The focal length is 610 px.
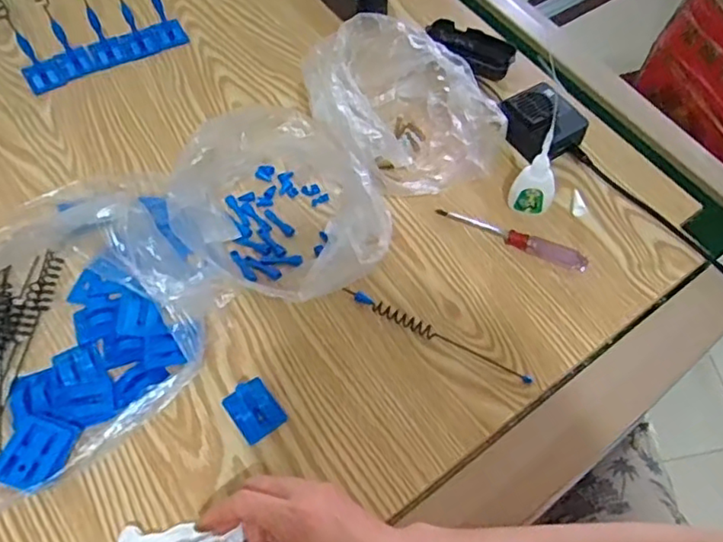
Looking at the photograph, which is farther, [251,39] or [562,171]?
[251,39]

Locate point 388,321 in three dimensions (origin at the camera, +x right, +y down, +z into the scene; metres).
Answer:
(0.025, 0.044, 0.543)

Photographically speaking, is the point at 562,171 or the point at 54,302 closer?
the point at 54,302

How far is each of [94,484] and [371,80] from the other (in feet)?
1.396

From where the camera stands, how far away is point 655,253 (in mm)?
576

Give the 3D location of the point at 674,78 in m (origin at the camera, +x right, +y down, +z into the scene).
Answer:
(0.525, -0.322, 0.954)

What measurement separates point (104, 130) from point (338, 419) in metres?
0.399

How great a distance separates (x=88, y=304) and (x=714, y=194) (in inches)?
24.74

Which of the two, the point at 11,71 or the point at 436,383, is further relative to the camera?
the point at 11,71

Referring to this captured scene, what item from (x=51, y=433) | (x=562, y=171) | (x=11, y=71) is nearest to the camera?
(x=51, y=433)

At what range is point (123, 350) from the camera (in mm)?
532

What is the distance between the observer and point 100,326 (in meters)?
0.542

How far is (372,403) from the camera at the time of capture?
51.1cm

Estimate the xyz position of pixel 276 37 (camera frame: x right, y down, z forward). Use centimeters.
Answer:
(-10.1, -27.9, 72.9)

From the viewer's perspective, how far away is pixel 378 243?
517 millimetres

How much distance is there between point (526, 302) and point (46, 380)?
1.311 ft

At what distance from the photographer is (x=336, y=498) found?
0.446 metres

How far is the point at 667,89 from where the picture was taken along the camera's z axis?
0.983 meters

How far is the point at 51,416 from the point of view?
492 millimetres

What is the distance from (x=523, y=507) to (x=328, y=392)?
18.5 centimetres

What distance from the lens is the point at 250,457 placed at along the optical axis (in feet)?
1.622

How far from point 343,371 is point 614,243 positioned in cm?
29.2

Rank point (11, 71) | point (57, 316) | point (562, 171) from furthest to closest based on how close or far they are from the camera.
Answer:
1. point (11, 71)
2. point (562, 171)
3. point (57, 316)
